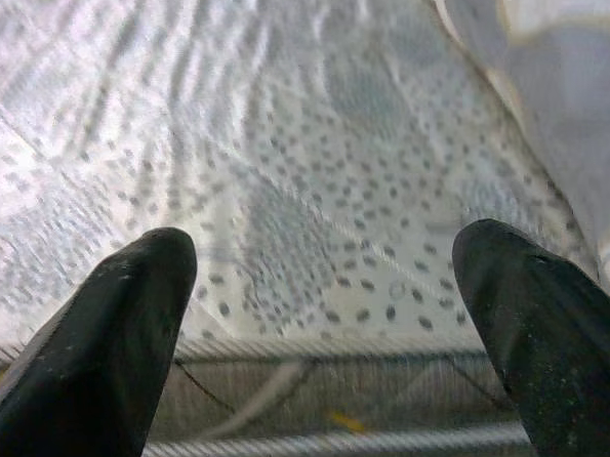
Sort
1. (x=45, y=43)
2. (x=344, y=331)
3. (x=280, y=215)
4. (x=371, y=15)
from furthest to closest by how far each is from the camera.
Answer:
(x=371, y=15) → (x=45, y=43) → (x=280, y=215) → (x=344, y=331)

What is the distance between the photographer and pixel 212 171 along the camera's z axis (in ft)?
1.000

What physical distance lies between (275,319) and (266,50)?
0.301m

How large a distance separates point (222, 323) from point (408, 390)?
0.110 m

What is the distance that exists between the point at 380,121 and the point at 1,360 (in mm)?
309

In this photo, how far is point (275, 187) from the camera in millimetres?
297

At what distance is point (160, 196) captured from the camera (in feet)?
0.943

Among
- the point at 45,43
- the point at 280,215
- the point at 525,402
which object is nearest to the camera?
the point at 525,402

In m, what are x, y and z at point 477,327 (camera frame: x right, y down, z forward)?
(0.038, 0.022, 0.091)

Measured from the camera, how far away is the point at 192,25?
452 millimetres

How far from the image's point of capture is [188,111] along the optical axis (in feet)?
1.150

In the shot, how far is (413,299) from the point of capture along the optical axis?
0.244 m

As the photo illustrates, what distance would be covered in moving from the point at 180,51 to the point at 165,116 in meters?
0.109

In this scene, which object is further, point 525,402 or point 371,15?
point 371,15

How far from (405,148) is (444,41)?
8.06 inches

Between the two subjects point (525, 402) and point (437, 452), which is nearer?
point (525, 402)

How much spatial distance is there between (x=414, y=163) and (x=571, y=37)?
0.417 ft

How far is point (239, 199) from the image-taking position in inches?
11.33

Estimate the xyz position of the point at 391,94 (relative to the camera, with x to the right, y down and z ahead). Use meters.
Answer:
(0.080, -0.124, 0.383)

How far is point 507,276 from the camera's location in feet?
0.259

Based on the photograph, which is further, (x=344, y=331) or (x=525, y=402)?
(x=344, y=331)

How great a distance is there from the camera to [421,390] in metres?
0.233

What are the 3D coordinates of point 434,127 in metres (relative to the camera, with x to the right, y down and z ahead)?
(0.110, -0.086, 0.354)
